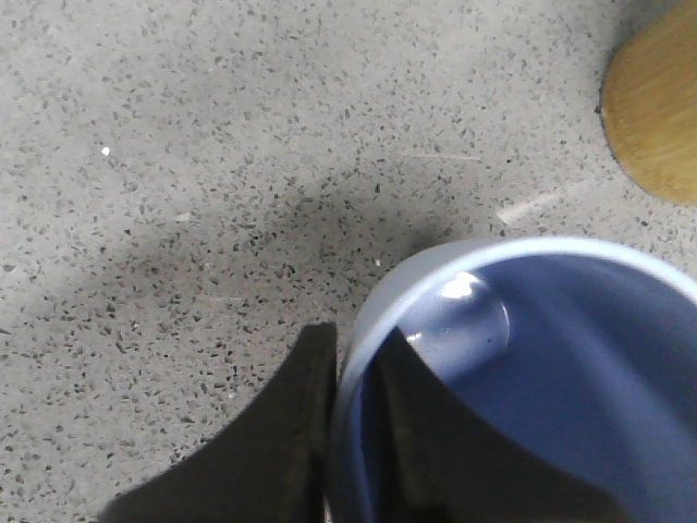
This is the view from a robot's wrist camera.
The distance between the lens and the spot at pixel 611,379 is 13.8 cm.
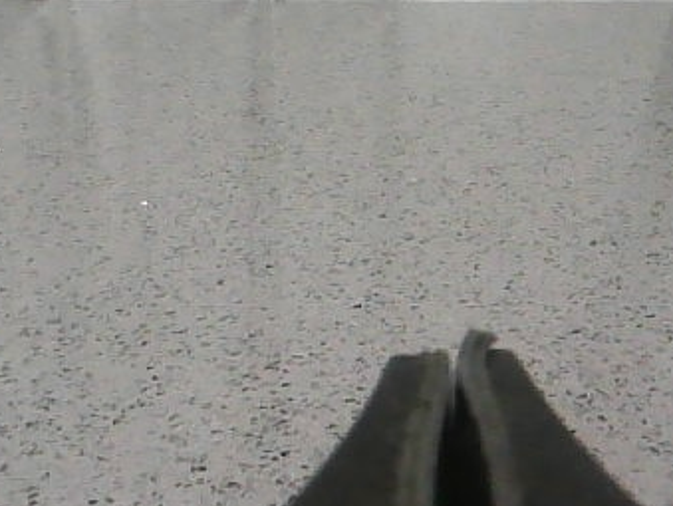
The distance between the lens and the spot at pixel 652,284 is 30.5 cm.
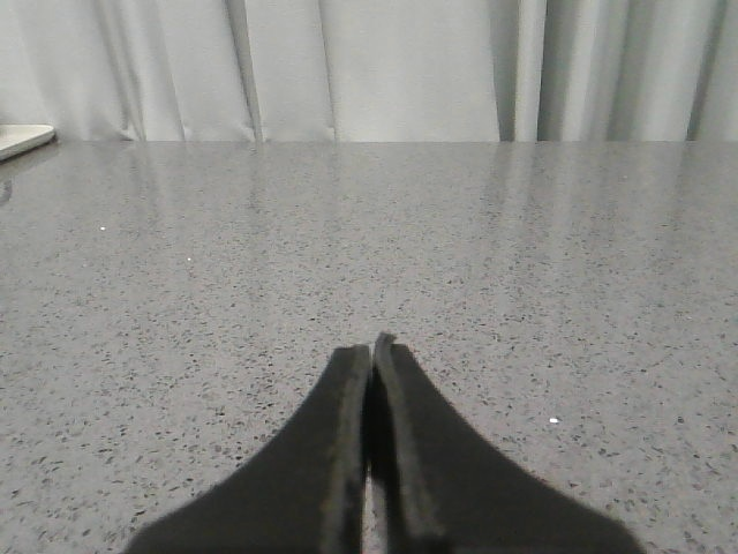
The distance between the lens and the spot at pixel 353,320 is 30.2 cm.
